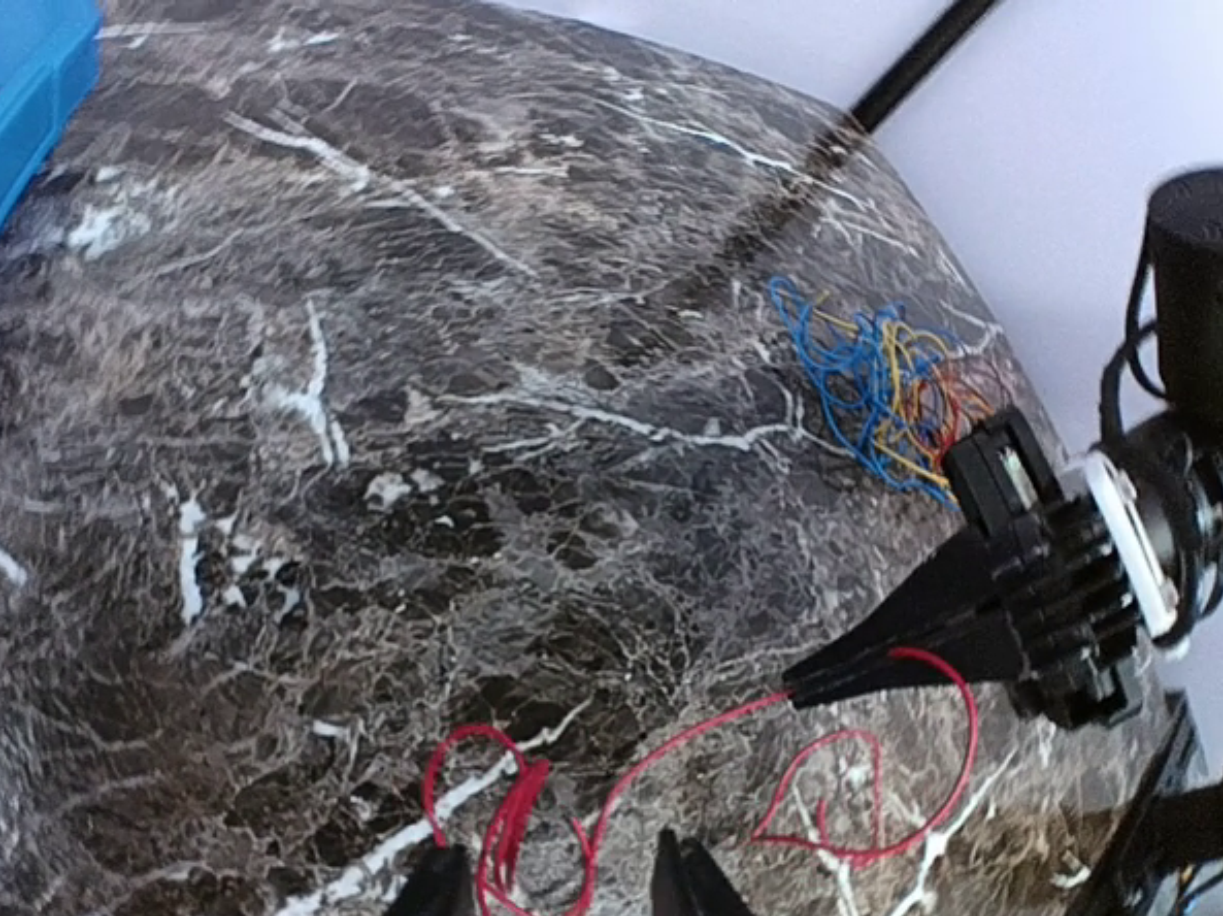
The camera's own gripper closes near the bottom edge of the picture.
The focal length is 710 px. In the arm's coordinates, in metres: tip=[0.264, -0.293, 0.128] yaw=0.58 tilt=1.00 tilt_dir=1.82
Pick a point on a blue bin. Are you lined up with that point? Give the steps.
Blue bin: at (25, 52)
Spot straight below the gripper: (384, 859)
Gap right in the image ≈ -0.205 m
Gap up in the image ≈ 0.257 m
Image right, in the arm's axes = (cos(yaw), sin(yaw)) = (cos(0.58), sin(0.58)) = (0.836, 0.548)
Image up, in the arm's axes = (-sin(yaw), cos(yaw)) = (-0.548, 0.836)
Move = gap right × image right + gap up × image up = -0.205 × (0.836, 0.548) + 0.257 × (-0.548, 0.836) = (-0.312, 0.103) m
New position = tip + move = (0.264, -0.293) + (-0.312, 0.103) = (-0.048, -0.190) m
Distance to move = √((-0.312)² + 0.103²) = 0.329 m
Lined up (within 0.02 m)? 0.329 ≥ 0.02, so no
